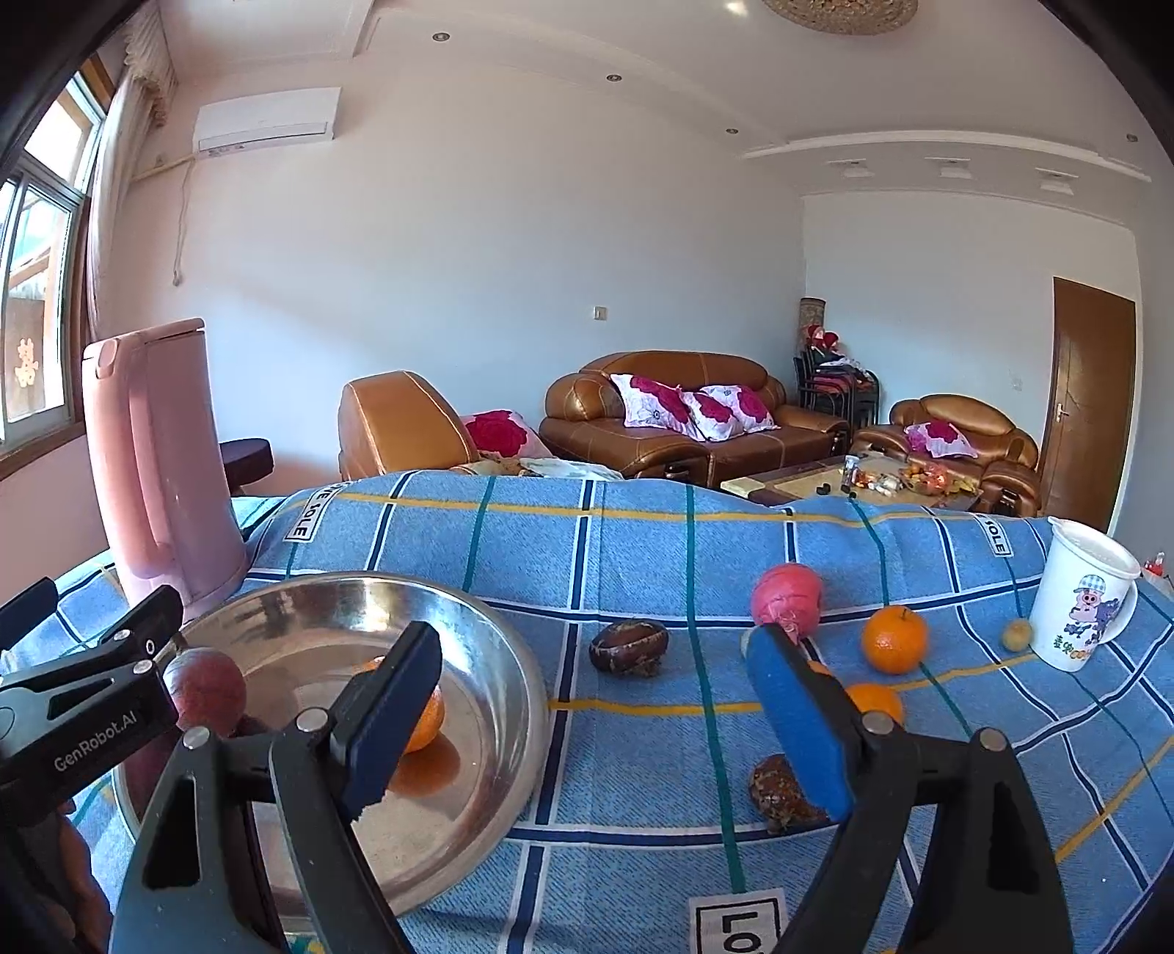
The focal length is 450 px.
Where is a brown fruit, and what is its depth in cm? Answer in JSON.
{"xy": [629, 646], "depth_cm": 23.0}
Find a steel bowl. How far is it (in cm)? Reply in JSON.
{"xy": [514, 661], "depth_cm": 20.7}
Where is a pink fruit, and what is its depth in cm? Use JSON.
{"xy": [787, 596], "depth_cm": 25.3}
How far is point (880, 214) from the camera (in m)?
2.96
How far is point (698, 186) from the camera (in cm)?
284.3
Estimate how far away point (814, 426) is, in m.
3.05
